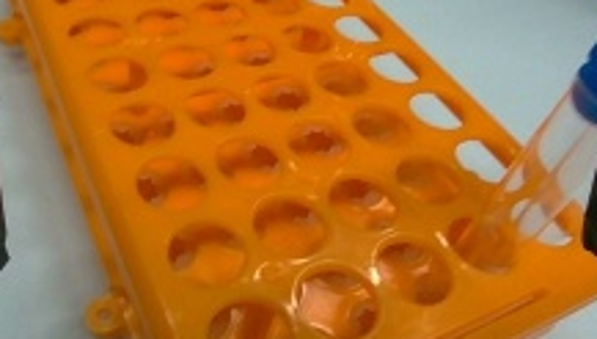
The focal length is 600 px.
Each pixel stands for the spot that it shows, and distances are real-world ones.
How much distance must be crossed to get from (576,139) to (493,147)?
0.063m

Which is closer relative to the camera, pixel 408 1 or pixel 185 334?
pixel 185 334

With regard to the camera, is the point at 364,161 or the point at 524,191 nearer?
the point at 524,191

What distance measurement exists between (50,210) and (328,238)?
10.1cm

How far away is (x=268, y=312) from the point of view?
0.451 feet

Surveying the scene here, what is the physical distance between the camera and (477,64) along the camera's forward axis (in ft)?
0.988

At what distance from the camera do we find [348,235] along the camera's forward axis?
154mm

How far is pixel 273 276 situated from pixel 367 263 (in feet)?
0.078

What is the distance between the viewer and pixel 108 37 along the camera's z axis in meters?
0.191

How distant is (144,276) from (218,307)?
0.018 meters

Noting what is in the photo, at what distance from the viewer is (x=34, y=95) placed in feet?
0.750

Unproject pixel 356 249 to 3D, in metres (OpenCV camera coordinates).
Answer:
(0.014, 0.019, 0.152)

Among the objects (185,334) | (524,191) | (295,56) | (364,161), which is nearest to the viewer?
(185,334)

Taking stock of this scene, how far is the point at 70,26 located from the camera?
0.186 m

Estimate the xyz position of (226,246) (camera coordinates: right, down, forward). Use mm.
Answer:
(-18, 19, 148)

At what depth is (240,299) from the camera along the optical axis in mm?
136

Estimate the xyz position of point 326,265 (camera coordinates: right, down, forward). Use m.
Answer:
(0.006, 0.023, 0.147)

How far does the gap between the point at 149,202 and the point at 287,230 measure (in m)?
0.036

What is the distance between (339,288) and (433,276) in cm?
2.4

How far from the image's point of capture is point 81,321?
17.5 cm

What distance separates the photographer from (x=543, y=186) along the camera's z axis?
0.144 m

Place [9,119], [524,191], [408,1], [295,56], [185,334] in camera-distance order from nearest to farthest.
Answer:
[185,334]
[524,191]
[295,56]
[9,119]
[408,1]
